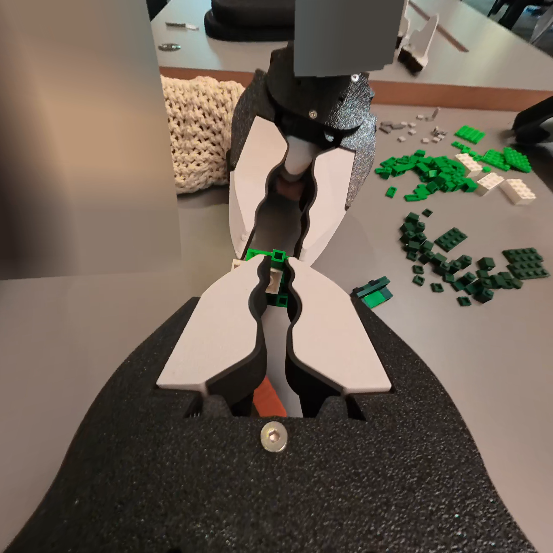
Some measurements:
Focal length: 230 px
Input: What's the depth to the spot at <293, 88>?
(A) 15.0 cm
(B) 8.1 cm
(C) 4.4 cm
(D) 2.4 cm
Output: A
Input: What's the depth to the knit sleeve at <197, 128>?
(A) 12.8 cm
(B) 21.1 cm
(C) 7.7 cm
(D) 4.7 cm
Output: B
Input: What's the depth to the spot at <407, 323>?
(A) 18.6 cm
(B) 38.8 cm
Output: A
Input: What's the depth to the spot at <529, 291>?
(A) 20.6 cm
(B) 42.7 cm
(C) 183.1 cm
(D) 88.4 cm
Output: A
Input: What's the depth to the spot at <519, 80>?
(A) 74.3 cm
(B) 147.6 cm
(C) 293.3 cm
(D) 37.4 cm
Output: D
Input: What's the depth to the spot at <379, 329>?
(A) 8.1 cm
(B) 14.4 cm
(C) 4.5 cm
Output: A
